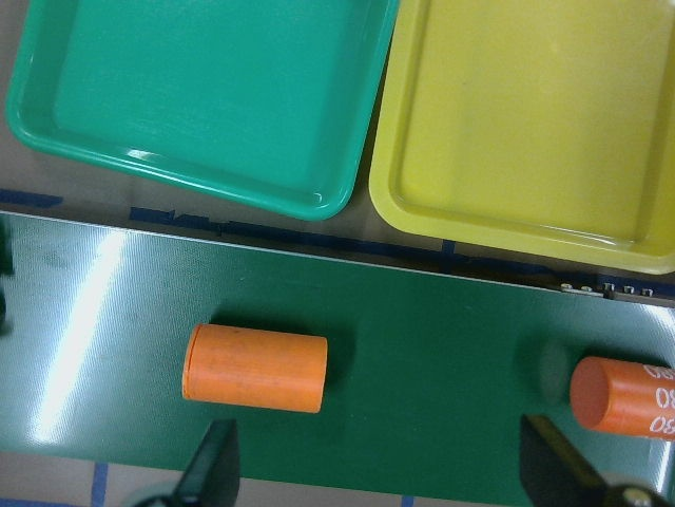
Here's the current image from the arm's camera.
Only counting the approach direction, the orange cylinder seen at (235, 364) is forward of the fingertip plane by 122 mm.
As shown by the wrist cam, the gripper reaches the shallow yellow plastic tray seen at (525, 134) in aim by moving up.
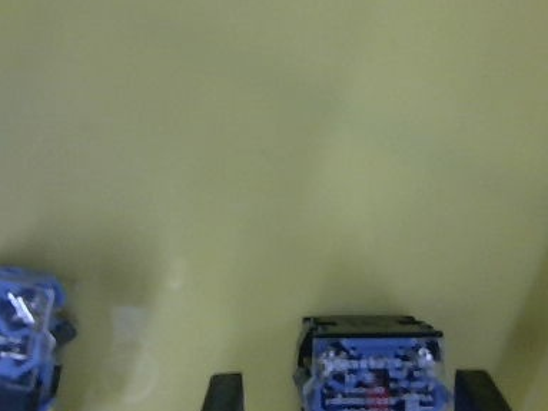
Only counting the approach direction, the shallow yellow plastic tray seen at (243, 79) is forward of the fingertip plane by 36 mm.
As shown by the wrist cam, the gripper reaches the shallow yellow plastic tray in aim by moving up.
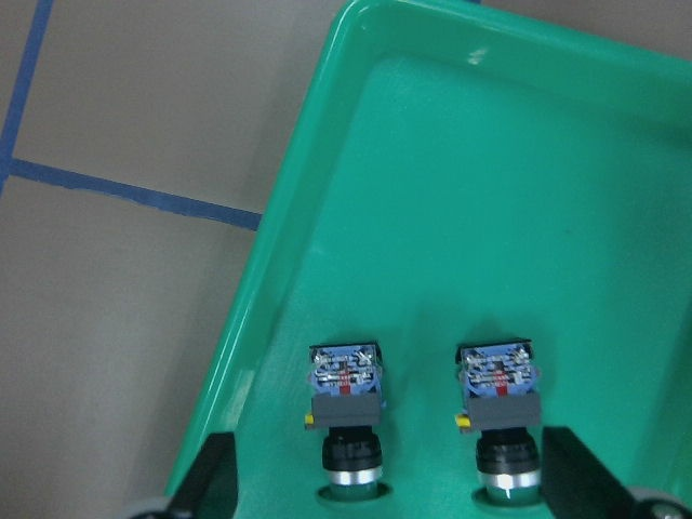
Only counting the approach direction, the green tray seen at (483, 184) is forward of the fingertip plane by 114 mm.
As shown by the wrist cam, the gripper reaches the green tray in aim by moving up.
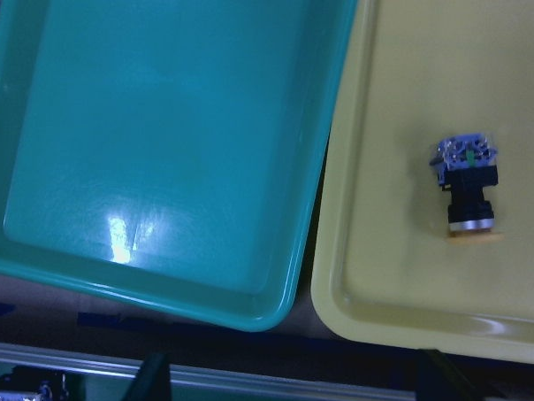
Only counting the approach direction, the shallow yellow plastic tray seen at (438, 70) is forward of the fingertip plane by 162 mm.
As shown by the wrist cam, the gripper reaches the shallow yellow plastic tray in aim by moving up.
